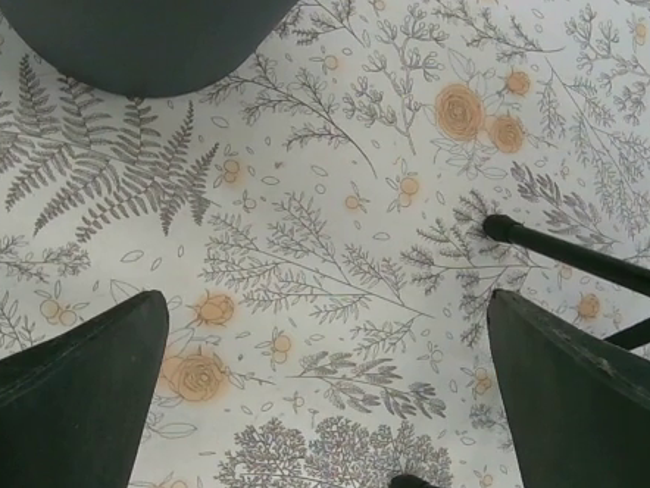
Q: When you look at this picture and think about how far things are from the camera, which would you say is nearer, the point at (294, 55) or the point at (13, 69)?
A: The point at (13, 69)
Q: Estimate how far from the lens the point at (366, 240) is. In inches, please.
A: 14.5 in
Q: At what distance from the camera does the point at (459, 187) appear? In inches, please.
A: 15.4 in
Q: Is the point at (65, 209) further back in the scene than the point at (446, 350)?
A: No
Q: Find the distance between the point at (638, 149) and the camera. In inches, please.
A: 17.7 in
Q: Kindly provide the distance between the point at (65, 209) and the point at (459, 187). In inches, please.
A: 9.7 in
